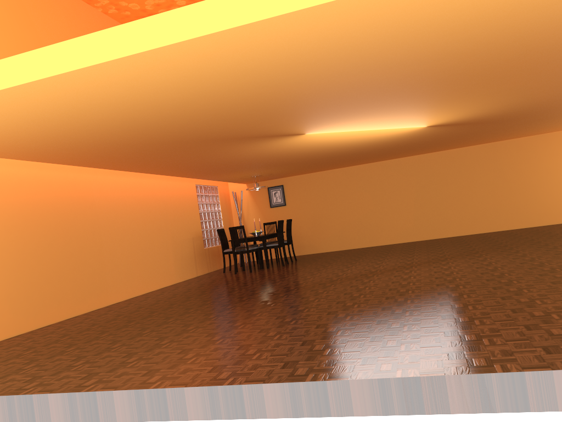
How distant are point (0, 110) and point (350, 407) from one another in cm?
276

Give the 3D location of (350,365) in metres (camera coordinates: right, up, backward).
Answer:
(0.35, -0.77, -2.43)

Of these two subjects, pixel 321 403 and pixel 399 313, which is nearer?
pixel 321 403

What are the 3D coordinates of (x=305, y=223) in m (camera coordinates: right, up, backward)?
(0.54, -0.27, -10.47)

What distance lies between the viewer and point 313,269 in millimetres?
7233

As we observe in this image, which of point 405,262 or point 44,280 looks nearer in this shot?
point 44,280

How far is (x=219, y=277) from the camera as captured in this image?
803cm

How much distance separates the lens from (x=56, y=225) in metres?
5.67

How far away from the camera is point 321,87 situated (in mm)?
3659

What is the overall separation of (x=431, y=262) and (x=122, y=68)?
460 cm

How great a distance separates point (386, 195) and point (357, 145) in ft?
10.3

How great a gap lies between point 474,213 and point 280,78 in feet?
24.1

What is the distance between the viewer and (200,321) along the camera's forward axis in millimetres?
4265

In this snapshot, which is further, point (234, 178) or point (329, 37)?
point (234, 178)

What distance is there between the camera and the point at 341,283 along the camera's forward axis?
532 centimetres

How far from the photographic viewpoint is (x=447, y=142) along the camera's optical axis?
8.29 metres

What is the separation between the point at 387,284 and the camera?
482 centimetres

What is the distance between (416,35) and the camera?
9.25 ft

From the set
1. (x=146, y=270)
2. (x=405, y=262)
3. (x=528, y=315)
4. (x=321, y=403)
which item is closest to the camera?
(x=321, y=403)

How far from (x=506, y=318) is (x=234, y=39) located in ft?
7.31

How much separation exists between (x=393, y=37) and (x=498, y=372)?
1.86 meters

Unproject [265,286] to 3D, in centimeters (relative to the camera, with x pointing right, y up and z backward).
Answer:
(-19, -93, -602)

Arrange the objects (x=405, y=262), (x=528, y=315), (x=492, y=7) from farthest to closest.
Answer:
(x=405, y=262), (x=528, y=315), (x=492, y=7)
